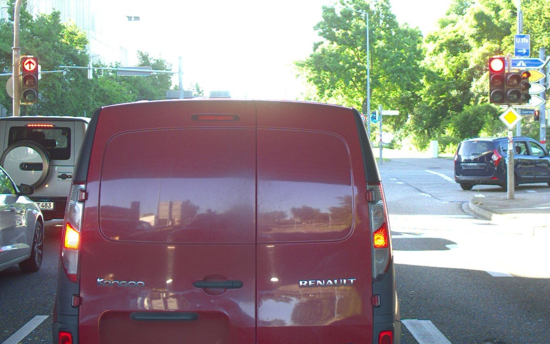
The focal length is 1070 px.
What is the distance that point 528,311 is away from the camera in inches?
396

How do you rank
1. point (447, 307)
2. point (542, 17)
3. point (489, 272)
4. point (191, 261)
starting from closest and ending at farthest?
point (191, 261) → point (447, 307) → point (489, 272) → point (542, 17)

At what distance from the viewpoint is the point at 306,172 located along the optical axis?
5.13 metres

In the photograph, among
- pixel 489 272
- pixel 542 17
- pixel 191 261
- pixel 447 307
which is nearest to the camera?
pixel 191 261

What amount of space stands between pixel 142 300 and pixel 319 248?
87cm

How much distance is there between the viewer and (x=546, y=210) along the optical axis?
22.2 metres

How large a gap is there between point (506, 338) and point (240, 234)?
4319mm

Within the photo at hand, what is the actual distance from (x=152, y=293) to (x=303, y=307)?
72cm

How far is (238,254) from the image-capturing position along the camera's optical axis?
506cm

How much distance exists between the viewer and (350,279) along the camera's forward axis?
5.14m

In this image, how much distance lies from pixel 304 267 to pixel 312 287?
100 millimetres

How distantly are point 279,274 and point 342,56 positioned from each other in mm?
68577

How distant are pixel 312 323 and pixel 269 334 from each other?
0.21 meters

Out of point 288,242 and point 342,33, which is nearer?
point 288,242

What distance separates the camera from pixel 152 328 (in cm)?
508

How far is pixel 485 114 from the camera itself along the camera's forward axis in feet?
256

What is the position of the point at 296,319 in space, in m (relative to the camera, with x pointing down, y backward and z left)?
(0.69, -5.09, -0.10)

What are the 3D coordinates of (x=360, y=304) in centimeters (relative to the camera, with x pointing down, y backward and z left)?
(63, -514, -41)

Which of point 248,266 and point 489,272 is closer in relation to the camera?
point 248,266

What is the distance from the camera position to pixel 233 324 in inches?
197

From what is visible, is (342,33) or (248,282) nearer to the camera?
(248,282)

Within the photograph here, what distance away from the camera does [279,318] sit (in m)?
5.11

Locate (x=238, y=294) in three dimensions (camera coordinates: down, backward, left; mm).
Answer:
(565, -4997, 172)
